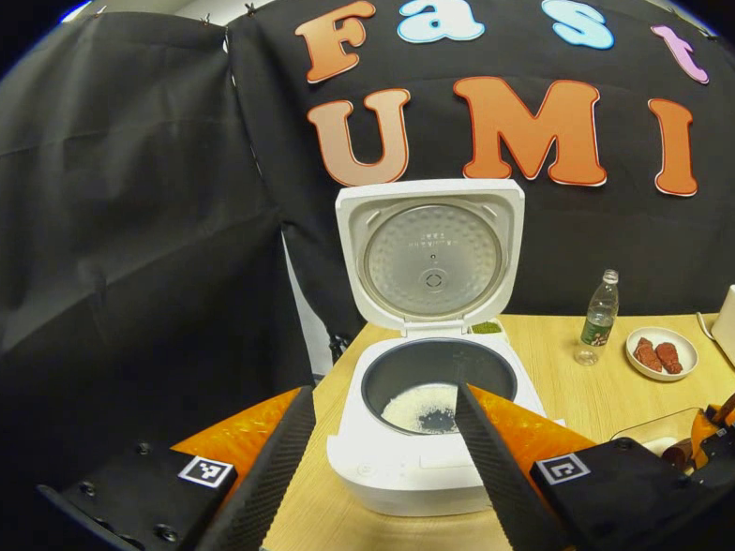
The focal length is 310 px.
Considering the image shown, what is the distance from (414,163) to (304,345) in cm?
94.3

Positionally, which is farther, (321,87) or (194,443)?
(321,87)

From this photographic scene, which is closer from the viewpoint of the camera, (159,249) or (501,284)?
(501,284)

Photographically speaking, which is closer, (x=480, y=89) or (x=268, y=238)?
(x=480, y=89)

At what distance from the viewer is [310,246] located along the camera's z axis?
1063 millimetres

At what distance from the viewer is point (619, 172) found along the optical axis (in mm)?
457

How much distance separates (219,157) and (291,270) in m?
0.54

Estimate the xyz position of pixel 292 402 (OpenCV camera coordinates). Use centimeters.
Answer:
(-3.6, 6.8, 12.7)

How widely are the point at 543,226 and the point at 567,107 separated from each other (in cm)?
33.7

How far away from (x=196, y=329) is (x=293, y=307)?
1.635 ft

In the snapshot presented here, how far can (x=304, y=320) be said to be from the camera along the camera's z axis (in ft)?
4.00

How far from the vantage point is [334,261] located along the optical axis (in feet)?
3.54

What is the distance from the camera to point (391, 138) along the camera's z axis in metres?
0.71

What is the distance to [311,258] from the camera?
3.531 ft

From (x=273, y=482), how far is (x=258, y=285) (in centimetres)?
92.9

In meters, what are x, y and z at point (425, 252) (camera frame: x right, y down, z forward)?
(0.076, -0.034, 0.390)

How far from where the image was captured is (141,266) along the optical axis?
1.752ft

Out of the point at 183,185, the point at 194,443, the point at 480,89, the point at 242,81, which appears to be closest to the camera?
the point at 194,443

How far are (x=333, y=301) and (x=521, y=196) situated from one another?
0.92 meters

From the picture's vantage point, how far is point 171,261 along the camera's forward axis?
61.6 centimetres

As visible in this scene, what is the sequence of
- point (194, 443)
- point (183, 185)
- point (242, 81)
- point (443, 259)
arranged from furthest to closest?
point (242, 81) > point (183, 185) > point (443, 259) > point (194, 443)

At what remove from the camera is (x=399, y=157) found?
73.2 centimetres

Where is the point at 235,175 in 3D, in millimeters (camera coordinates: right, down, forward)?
(-420, -356, 838)
